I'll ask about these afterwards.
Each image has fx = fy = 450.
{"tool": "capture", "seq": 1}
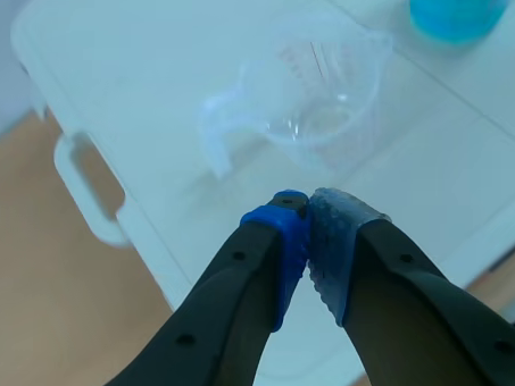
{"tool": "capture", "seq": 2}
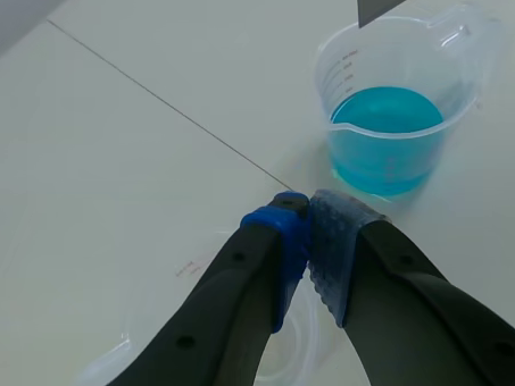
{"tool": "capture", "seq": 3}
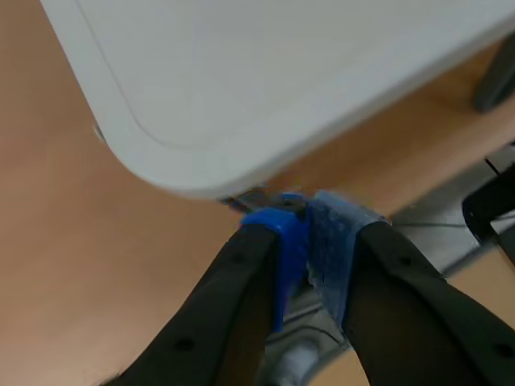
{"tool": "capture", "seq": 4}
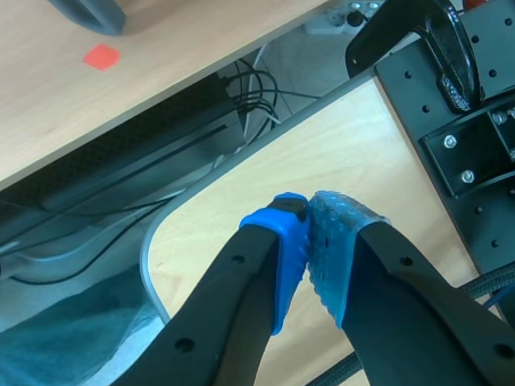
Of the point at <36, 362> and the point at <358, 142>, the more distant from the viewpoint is the point at <36, 362>.
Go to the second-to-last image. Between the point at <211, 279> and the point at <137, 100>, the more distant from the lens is the point at <137, 100>.
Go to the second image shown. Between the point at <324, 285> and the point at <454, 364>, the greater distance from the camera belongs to the point at <324, 285>.
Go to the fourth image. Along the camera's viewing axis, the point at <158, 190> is 993 mm out.
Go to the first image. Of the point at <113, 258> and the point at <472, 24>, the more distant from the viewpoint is the point at <113, 258>.
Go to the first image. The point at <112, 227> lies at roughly 383 mm from the camera.
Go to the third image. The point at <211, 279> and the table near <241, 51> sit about 173 mm from each other.
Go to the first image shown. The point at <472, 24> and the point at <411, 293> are 334 mm apart.
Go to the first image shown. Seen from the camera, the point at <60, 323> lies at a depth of 619 mm.
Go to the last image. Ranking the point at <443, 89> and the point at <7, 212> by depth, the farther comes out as the point at <7, 212>.
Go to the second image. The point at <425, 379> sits 76 mm from the camera.
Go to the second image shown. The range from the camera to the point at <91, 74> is 423 mm.
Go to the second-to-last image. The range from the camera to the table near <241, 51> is 235 mm.
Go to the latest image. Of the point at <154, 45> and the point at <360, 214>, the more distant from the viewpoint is the point at <154, 45>.
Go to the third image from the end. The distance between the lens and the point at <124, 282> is 320 mm.
